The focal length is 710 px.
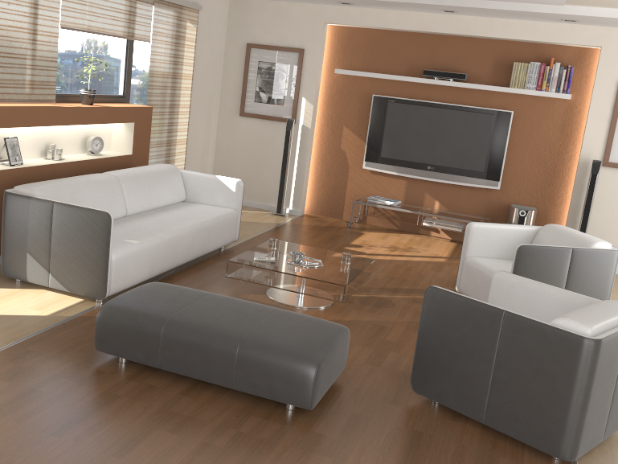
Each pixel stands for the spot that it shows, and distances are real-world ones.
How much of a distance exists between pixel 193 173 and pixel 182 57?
1658 millimetres

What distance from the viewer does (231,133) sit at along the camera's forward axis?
887cm

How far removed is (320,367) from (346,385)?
0.57 meters

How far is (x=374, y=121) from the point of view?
333 inches

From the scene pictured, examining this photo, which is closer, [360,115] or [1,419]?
[1,419]

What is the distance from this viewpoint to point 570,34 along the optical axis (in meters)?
7.52

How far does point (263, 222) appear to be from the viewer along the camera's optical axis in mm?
8116

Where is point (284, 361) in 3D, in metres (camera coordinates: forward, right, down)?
(3.54, -0.12, 0.64)

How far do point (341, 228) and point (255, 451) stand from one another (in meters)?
5.22

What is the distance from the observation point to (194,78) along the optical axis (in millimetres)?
8089

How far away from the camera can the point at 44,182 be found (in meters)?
5.06

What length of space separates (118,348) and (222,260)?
2.50 meters

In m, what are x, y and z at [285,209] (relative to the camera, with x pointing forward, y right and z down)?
(8.79, -0.29, -0.28)

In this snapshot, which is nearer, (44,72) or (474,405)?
(474,405)

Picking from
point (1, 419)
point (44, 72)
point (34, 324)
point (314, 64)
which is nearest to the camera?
point (1, 419)

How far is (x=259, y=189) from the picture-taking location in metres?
8.88

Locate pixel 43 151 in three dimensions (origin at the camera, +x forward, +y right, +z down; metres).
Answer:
(6.03, -2.29, -0.69)

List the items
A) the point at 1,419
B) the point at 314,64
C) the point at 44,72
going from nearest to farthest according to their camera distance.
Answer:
the point at 1,419, the point at 44,72, the point at 314,64

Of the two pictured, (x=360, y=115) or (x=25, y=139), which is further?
(x=360, y=115)

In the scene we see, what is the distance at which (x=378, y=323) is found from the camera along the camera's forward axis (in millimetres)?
5162

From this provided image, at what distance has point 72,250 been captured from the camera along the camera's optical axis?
4.73 m

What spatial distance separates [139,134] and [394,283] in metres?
2.90

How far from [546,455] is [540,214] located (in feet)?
16.3
